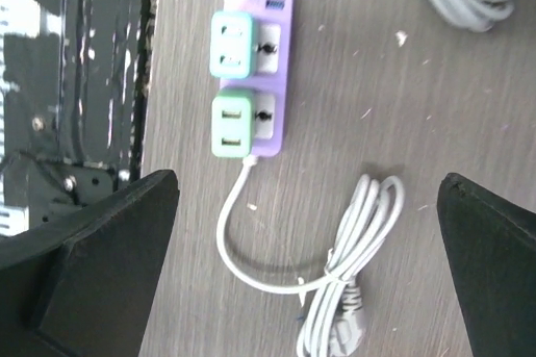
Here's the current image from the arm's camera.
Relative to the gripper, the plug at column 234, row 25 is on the left.
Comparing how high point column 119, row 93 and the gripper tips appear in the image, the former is higher.
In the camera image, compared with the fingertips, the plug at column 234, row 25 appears higher.
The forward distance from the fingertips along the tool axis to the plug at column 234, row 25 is 0.14 m.
